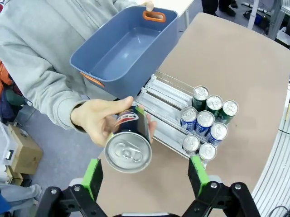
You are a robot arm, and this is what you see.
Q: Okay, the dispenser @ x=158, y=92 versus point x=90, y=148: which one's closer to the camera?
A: dispenser @ x=158, y=92
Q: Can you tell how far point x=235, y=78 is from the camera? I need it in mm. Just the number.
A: 628
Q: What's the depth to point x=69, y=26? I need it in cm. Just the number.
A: 42.7
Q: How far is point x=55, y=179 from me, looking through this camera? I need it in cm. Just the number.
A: 156.7
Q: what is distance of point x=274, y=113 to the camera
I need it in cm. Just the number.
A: 53.3
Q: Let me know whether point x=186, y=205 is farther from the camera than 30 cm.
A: yes
